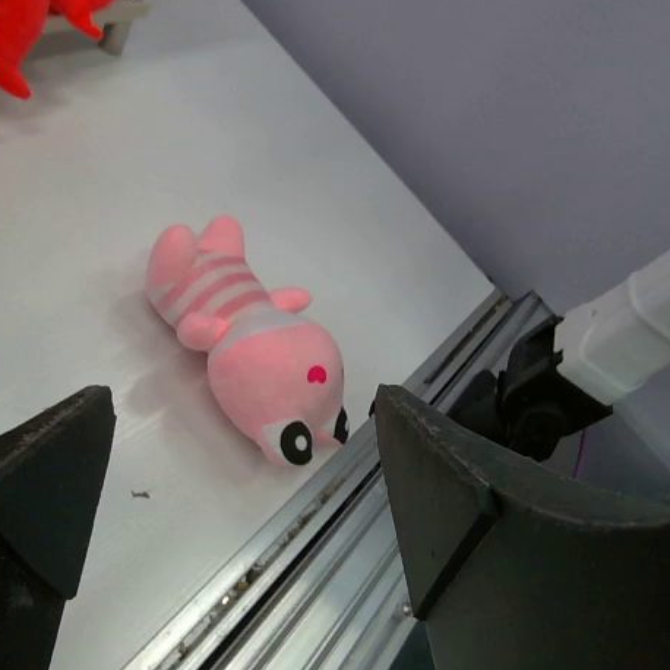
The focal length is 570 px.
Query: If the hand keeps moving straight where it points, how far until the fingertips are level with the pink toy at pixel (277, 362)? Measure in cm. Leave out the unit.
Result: 14
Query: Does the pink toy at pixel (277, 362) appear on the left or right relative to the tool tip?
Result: right
